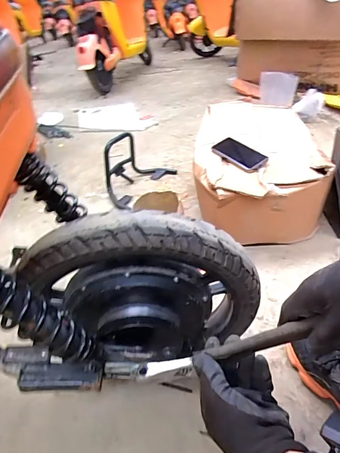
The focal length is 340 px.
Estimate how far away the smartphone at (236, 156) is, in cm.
97.3
